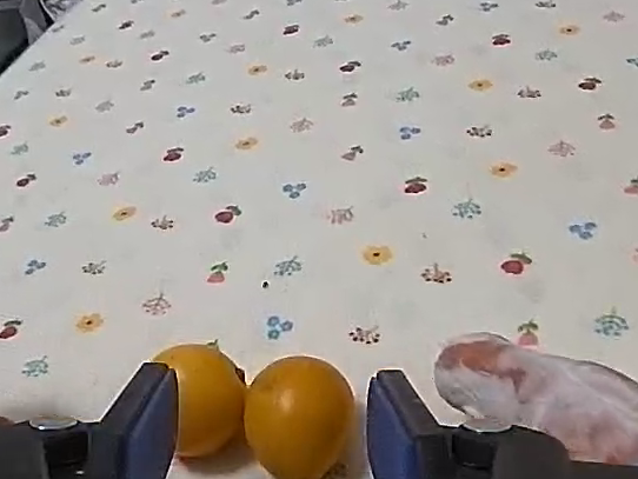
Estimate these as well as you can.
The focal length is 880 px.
| the yellowish round fruit located at 300,405 - width (mm) | 25 |
